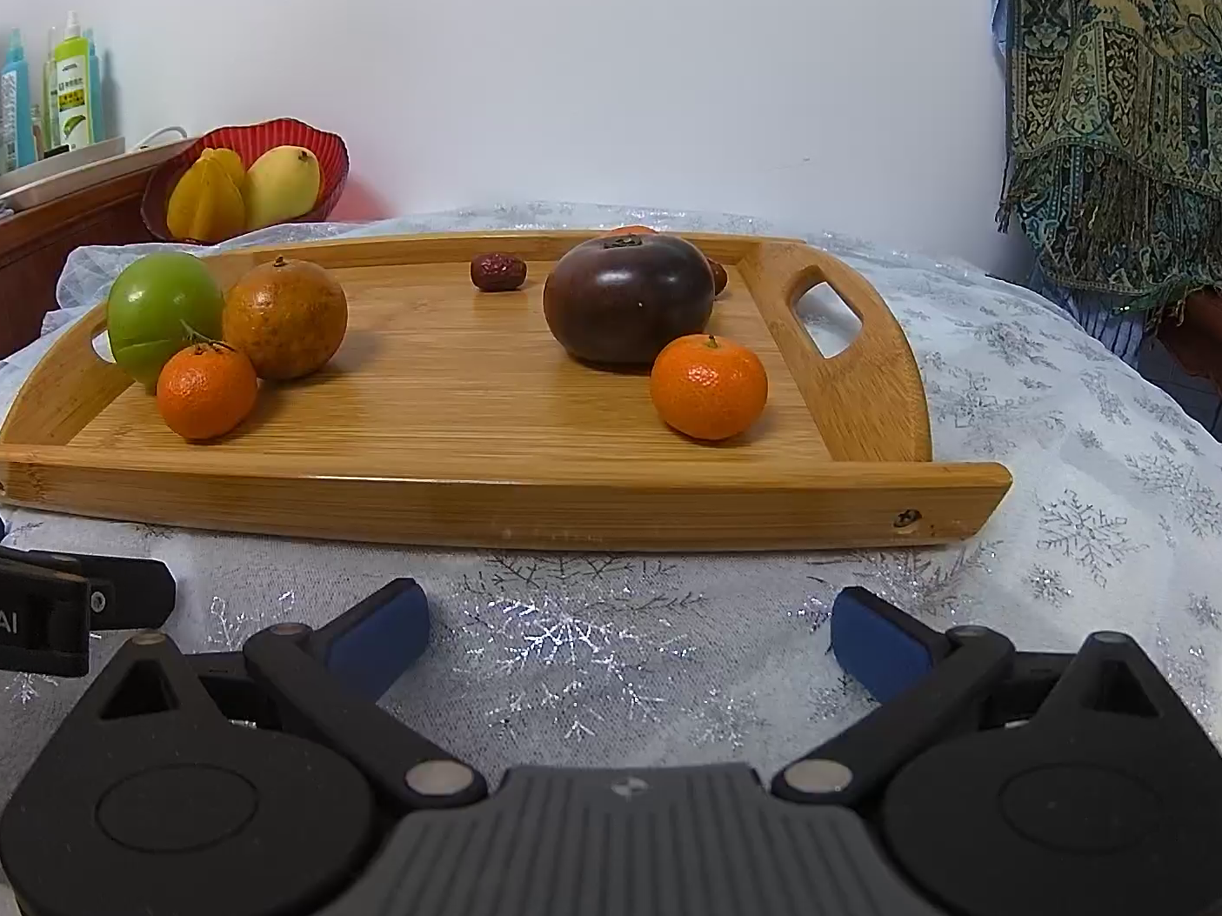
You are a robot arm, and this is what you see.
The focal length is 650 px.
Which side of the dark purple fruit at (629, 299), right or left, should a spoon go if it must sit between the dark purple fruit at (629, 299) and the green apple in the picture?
left
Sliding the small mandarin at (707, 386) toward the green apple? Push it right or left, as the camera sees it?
left
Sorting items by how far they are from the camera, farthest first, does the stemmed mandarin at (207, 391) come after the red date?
yes
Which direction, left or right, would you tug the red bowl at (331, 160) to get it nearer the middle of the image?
right
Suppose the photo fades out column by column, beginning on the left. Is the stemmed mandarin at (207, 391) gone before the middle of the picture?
yes
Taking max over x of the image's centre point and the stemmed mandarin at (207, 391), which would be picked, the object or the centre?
the centre
